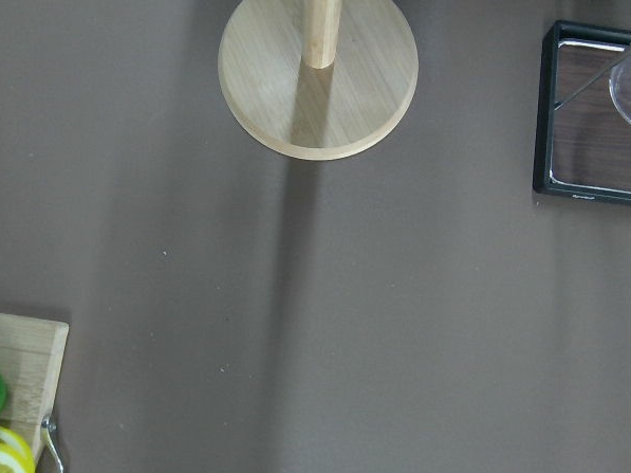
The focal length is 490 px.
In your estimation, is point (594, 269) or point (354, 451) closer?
point (354, 451)

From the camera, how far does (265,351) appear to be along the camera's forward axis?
344mm

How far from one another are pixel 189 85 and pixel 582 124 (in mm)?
301

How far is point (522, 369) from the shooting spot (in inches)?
13.61

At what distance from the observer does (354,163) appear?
1.201ft

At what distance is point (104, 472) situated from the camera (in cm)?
32.9

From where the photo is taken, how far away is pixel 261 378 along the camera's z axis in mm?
341

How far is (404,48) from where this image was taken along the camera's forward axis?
37.0cm

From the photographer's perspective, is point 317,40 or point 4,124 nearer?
point 317,40

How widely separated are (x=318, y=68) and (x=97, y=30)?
175mm

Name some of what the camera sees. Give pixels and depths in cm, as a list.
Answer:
- wooden stand (317, 69): 36.4 cm
- black tray (597, 122): 37.1 cm

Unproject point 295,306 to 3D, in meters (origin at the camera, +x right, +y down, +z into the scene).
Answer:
(-0.014, 0.050, 0.349)

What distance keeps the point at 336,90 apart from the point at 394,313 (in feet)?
0.56

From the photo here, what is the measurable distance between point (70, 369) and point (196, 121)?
19.8cm

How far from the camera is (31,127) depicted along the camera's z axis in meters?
0.36

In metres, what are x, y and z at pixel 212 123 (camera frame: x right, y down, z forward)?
(-0.077, -0.085, 0.369)

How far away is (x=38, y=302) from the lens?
345mm
